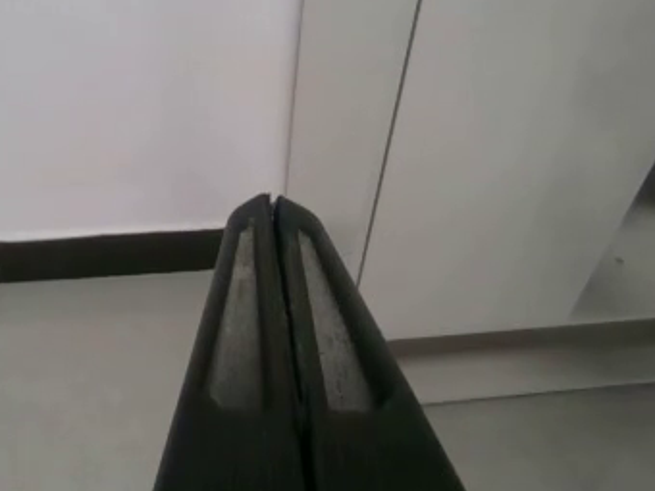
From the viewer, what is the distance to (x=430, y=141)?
0.43 m

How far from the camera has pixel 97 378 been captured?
620 mm

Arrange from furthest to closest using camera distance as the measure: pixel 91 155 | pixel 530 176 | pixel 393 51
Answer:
pixel 91 155 > pixel 530 176 > pixel 393 51

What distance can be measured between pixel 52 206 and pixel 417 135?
410 millimetres

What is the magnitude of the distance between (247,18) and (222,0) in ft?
0.10

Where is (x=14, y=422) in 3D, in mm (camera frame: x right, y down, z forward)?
(-307, 175, 571)

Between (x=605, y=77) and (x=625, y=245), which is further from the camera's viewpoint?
(x=625, y=245)

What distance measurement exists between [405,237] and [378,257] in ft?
0.08

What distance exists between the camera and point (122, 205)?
2.159 ft

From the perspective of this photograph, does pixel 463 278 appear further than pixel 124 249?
No

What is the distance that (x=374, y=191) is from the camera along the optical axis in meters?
0.46

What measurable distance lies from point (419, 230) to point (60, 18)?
36.1cm

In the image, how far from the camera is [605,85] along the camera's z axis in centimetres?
44.9

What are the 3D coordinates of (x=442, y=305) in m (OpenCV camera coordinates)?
(0.094, 0.051, 0.558)

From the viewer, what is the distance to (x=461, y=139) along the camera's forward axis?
0.44m

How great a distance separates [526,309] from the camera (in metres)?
0.60

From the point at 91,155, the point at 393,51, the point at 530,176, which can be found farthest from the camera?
the point at 91,155

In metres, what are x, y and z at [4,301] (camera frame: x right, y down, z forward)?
(-0.364, 0.063, 0.657)

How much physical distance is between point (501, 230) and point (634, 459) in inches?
13.01

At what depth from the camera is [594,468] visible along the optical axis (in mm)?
666

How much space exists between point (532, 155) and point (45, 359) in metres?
0.50

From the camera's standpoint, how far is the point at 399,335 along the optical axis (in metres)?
0.57

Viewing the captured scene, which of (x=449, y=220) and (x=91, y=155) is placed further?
(x=91, y=155)
